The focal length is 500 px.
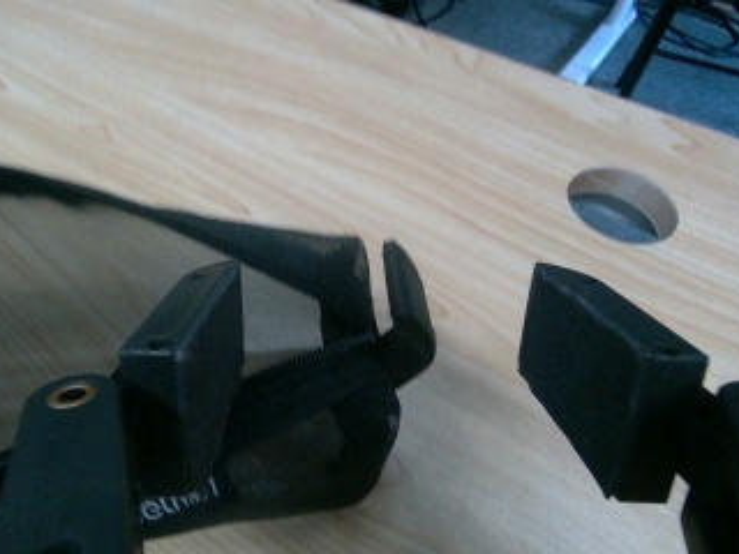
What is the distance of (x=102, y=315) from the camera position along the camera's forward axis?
18.7cm

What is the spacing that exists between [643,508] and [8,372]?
22.2 cm

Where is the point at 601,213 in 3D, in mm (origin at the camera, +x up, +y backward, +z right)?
(31, -256, 114)

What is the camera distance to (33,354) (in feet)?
0.58

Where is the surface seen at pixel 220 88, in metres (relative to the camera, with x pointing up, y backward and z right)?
(0.107, -0.278, -0.084)

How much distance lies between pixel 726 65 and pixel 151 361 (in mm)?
1816

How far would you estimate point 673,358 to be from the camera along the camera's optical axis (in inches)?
2.82

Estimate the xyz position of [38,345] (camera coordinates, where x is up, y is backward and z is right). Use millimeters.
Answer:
(-26, -179, -125)

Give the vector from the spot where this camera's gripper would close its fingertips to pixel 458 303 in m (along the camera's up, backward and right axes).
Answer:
(-0.004, -0.093, 0.035)

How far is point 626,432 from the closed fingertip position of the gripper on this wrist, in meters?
0.06

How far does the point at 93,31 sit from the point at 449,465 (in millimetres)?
327

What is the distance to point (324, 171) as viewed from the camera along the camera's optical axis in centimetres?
24.5

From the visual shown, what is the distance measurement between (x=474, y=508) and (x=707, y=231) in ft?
0.57

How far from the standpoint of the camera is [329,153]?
0.828ft

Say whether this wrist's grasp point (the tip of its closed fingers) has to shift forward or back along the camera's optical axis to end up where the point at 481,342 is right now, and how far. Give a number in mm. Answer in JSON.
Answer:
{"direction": "forward", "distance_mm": 83}

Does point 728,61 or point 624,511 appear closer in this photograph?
point 624,511

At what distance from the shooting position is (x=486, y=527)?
0.517 ft

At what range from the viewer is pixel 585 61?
1.37m

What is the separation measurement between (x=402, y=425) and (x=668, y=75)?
5.202 ft

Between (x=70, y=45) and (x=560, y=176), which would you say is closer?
(x=560, y=176)

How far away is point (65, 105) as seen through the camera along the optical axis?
262mm

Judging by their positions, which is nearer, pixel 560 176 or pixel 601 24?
pixel 560 176

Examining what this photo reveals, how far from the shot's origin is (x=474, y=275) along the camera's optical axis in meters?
0.21

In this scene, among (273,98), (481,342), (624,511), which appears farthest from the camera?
(273,98)

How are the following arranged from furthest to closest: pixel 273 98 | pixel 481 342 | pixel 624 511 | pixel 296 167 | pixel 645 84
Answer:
pixel 645 84 → pixel 273 98 → pixel 296 167 → pixel 481 342 → pixel 624 511

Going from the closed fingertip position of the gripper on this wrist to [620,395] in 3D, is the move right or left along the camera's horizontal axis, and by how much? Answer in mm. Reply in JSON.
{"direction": "right", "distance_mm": 36}

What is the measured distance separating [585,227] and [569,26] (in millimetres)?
1554
